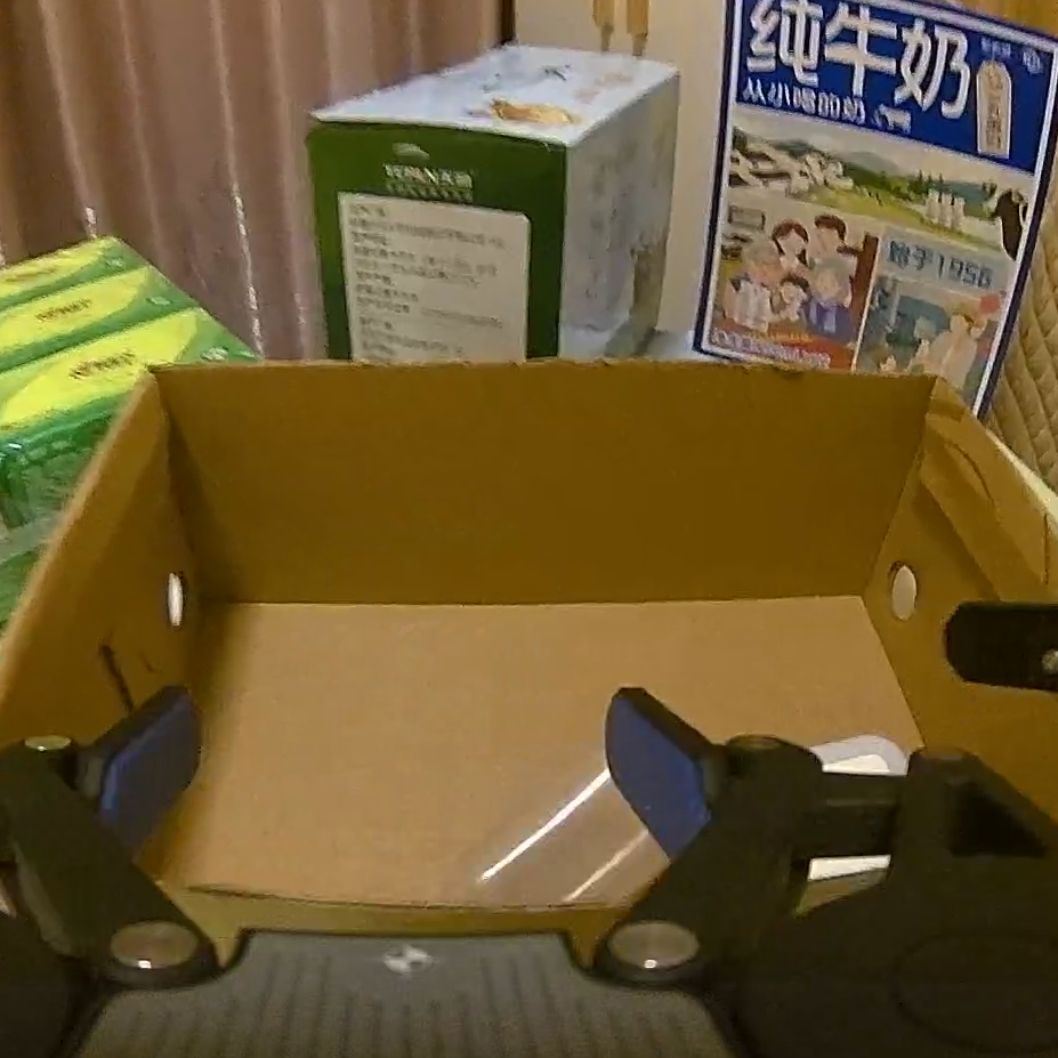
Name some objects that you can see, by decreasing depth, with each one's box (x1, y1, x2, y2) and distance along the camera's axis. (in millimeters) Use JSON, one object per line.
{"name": "green and white box", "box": [308, 46, 679, 361], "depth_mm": 344}
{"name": "clear plastic object", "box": [462, 735, 907, 907], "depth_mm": 294}

